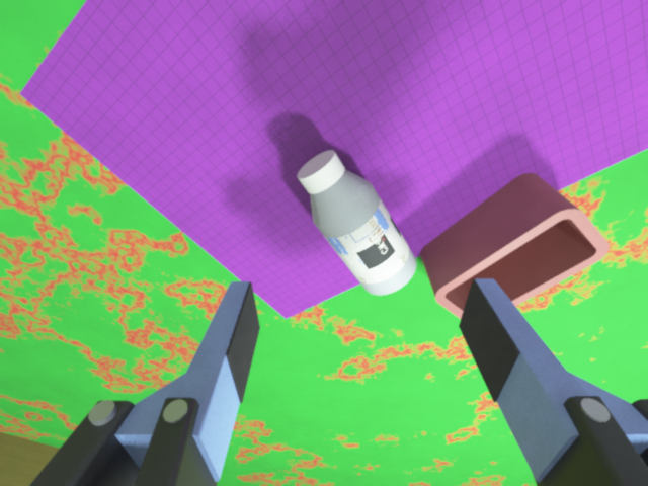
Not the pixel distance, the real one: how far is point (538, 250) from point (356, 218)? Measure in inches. ~6.1 inches.
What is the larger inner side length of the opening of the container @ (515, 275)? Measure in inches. ~3.8 inches.
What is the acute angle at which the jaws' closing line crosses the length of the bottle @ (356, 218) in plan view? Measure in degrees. ~59 deg.
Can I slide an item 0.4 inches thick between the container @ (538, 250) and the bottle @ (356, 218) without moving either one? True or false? True.
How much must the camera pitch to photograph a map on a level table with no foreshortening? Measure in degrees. ~37 deg.
